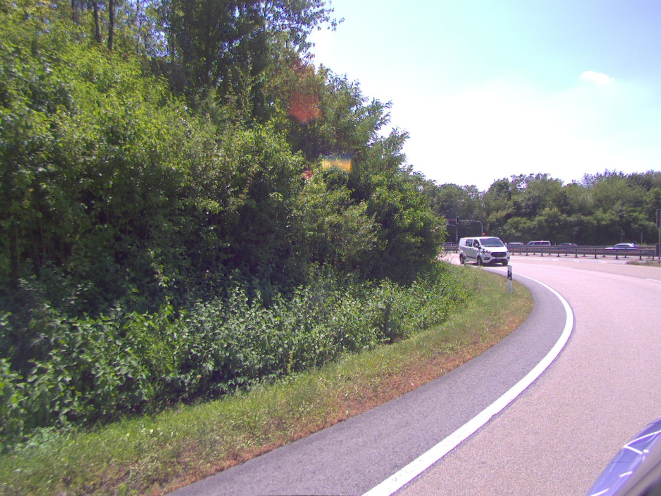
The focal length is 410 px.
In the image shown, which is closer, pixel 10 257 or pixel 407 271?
pixel 10 257

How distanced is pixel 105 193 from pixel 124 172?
2.36 feet

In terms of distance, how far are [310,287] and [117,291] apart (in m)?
3.53

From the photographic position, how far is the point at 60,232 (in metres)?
5.54

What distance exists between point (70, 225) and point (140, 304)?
4.75 feet

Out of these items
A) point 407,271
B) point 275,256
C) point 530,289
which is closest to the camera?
point 275,256

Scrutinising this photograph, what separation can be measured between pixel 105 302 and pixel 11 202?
5.76 ft

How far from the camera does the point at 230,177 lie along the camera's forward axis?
7.10 m

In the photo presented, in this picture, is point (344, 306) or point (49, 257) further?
point (344, 306)

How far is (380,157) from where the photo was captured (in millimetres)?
14619

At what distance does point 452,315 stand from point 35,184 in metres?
9.21

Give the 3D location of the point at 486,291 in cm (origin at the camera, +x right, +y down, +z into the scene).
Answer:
(536, 145, 1456)

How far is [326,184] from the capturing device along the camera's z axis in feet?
34.4

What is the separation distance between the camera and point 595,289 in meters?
14.3

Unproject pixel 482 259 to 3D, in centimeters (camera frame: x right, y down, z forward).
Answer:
(1058, 80, 2938)

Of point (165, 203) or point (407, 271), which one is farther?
point (407, 271)

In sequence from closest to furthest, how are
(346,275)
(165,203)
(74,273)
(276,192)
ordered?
(74,273) → (165,203) → (276,192) → (346,275)

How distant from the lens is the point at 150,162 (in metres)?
6.34

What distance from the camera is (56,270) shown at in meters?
5.28

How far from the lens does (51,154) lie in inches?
212

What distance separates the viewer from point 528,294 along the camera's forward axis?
13255 millimetres

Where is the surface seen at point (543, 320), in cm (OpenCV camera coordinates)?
(449, 147, 899)

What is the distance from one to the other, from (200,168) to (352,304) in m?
3.58
